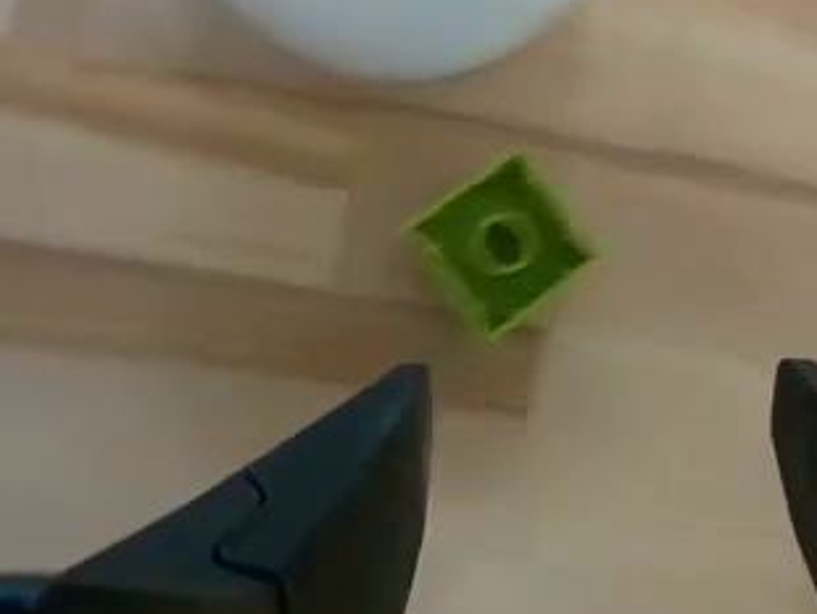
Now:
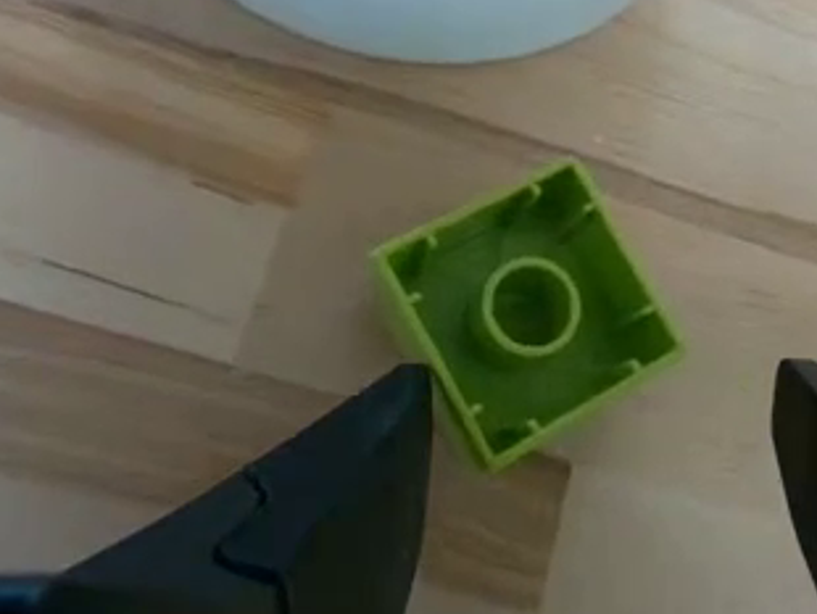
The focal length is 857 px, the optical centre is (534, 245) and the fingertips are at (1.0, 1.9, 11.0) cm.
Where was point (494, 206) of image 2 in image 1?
[475, 186]
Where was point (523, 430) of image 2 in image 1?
[509, 315]
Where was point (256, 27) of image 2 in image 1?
[311, 71]
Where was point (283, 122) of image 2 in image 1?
[336, 133]
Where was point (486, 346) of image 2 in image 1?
[480, 270]
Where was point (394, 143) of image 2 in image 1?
[409, 138]
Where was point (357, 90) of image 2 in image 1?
[380, 105]
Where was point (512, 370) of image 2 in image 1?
[499, 279]
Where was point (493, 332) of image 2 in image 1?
[484, 261]
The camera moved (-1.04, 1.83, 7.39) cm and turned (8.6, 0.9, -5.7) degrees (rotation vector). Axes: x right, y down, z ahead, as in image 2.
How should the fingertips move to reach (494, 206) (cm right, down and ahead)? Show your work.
In image 1: (475, 186)
Lens distortion: small
With the camera's turn undone = (475, 186) rotated by (-8.6, -0.9, 5.7) degrees = (461, 308)
Parallax in y = 308 - 206 = 102 px
Pixels from centre = 308 - 245 = 63 px
Depth = (focal length * move down - pixels from centre * move ahead) / parallax = (857 * 1.83 - 63 * 7.39) / 102 = (1568.31 - 465.57) / 102 = 1102.74 / 102 = 10.8 cm
Right of the camera = (x - centre x) * depth / focal length = (494 - 534) * 10.8 / 857 = -0.5 cm
Down from the camera = (y - centre y) * depth / focal length = (206 - 245) * 10.8 / 857 = -0.5 cm
From the fingertips = (right, down, depth) - fingertips = (-0.5, -0.5, 10.8) - (1.0, 1.9, 11.0) = (-1.5, -2.4, -0.2) cm
Would closing now pinch that exact spot? no
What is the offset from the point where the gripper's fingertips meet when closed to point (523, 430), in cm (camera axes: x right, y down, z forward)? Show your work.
In image 1: (509, 315)
Lens distortion: small
With the camera's turn undone = (509, 315) rotated by (-8.6, -0.9, 5.7) degrees = (481, 443)
Parallax in x = 481 - 523 = -42 px
Pixels from centre = 481 - 534 = -53 px
Depth = (focal length * move right - pixels from centre * move ahead) / parallax = (857 * (-1.04) - (-53) * 7.39) / (-42) = (-891.28 - (-391.67)) / (-42) = -499.61 / (-42) = 11.9 cm
Right of the camera = (x - centre x) * depth / focal length = (523 - 534) * 11.9 / 857 = -0.2 cm
Down from the camera = (y - centre y) * depth / focal length = (430 - 245) * 11.9 / 857 = 2.6 cm
From the fingertips = (right, down, depth) - fingertips = (-0.2, 2.6, 11.9) - (1.0, 1.9, 11.0) = (-1.2, 0.7, 0.9) cm
Would closing now pinch that exact spot? maybe
